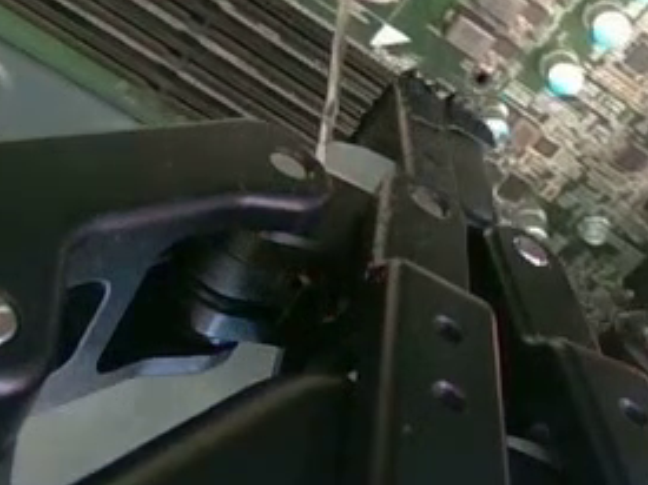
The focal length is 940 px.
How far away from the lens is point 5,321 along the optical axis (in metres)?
0.07

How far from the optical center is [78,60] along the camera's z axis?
217 mm

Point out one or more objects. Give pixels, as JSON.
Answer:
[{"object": "thin wire lever", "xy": [335, 62]}]

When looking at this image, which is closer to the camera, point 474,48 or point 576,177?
point 474,48

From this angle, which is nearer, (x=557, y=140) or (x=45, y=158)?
(x=45, y=158)

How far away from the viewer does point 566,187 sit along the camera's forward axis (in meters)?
0.23

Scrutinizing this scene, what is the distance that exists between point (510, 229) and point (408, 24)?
0.308 ft

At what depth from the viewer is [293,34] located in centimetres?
21.0

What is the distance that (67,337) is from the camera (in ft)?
0.31

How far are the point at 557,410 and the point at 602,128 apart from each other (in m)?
0.14

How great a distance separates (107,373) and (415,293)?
3.4 cm

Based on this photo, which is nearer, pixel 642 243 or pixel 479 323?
pixel 479 323

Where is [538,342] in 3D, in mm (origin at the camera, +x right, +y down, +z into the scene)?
(24, 11, 103)

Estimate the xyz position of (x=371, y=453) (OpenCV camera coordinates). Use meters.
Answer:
(0.004, 0.016, 0.074)

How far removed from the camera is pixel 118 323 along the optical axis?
0.349ft

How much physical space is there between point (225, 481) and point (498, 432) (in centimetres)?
2.4

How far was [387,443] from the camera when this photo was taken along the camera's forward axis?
0.243 ft

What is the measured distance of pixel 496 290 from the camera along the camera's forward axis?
0.12 m
